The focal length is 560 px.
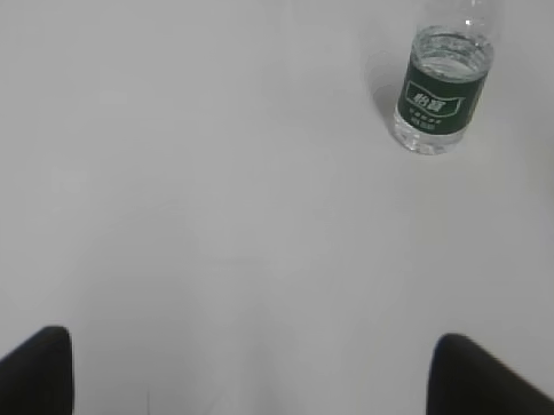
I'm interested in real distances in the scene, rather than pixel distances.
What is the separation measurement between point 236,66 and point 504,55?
0.271m

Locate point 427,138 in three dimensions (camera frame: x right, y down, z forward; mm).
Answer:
(126, -57, 479)

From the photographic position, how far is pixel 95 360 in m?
0.367

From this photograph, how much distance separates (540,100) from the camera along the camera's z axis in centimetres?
54.1

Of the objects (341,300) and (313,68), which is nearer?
(341,300)

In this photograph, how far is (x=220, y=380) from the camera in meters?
0.360

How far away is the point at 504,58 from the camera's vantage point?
0.582 m

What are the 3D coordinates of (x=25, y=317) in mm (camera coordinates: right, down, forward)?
(-176, 77, 387)

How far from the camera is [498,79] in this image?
56.0 centimetres

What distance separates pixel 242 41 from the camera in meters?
0.605

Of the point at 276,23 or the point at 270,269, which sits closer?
the point at 270,269

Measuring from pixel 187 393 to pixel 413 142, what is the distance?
28.0cm

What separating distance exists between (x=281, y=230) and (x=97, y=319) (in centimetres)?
15.1

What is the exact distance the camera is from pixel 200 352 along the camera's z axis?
0.372 metres

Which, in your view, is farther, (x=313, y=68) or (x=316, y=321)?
(x=313, y=68)

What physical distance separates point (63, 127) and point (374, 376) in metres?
0.353

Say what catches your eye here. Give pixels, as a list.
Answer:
- Yibao mineral water (445, 71)

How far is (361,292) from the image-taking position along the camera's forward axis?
0.404 metres
